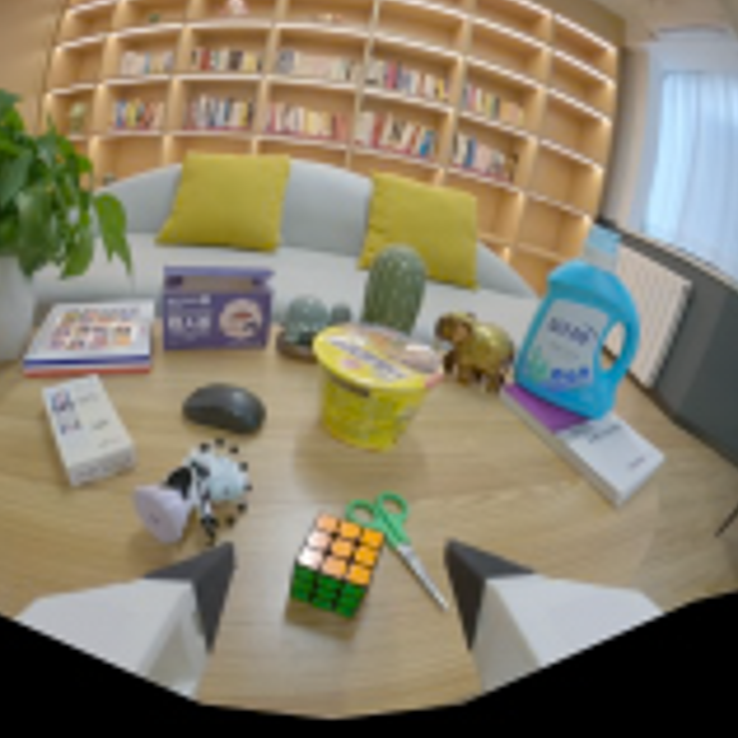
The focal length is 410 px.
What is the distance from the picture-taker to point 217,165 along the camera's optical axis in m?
1.197

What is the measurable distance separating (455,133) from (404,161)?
433 mm

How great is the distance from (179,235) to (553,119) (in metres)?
2.685

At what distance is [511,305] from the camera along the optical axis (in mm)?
1324

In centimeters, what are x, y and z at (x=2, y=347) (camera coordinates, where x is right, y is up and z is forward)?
(-50.8, 2.3, 39.5)

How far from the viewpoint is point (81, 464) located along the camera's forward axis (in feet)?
0.972

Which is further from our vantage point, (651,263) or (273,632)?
(651,263)

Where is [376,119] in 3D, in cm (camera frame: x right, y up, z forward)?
(7.5, 154.2, 219.1)

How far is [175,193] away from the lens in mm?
1285

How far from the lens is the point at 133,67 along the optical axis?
182.6cm

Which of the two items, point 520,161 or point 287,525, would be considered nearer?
point 287,525

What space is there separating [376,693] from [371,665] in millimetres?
24

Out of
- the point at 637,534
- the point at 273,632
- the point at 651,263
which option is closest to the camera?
the point at 273,632

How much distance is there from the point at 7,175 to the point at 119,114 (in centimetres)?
260.2

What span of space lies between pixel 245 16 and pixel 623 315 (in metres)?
2.729

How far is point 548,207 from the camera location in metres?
2.687

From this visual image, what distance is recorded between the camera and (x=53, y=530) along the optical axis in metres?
0.249

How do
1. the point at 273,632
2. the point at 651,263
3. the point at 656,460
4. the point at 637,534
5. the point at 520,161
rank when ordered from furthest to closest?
the point at 520,161, the point at 651,263, the point at 656,460, the point at 637,534, the point at 273,632

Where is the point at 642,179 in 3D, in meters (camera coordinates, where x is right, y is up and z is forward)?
(1.882, 1.230, 2.045)

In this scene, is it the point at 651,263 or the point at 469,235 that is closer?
the point at 469,235

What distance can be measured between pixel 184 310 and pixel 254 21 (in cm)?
231.6

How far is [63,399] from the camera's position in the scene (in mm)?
355

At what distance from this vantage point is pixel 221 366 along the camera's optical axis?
53.7cm
